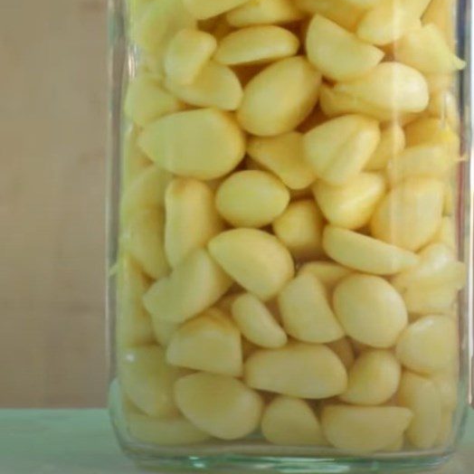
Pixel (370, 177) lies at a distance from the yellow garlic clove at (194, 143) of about 4.9 cm.
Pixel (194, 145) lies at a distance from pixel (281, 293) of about 4.7 cm.
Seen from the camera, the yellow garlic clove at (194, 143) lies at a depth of 65.0 cm.
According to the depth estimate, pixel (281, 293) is 64.5 cm from the camera.
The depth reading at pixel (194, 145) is 65.1 cm.
